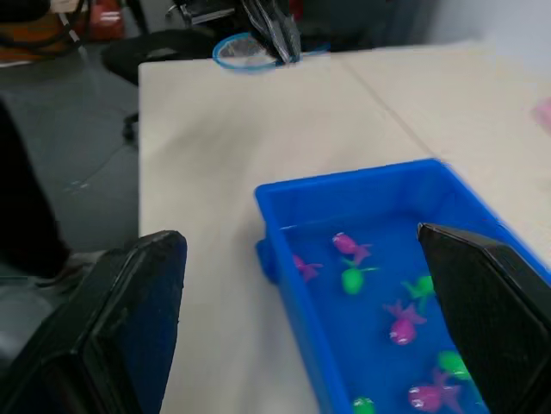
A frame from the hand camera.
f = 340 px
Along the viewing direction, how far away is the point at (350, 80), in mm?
640mm or so.
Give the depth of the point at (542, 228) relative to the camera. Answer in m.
It's about 0.368m away.
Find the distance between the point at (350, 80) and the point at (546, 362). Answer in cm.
That's roughly 64.8cm.
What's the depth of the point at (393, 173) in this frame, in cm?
Roughly 30.7cm.
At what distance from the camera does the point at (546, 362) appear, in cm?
It's 5.6cm away.
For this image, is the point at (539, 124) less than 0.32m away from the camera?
Nope
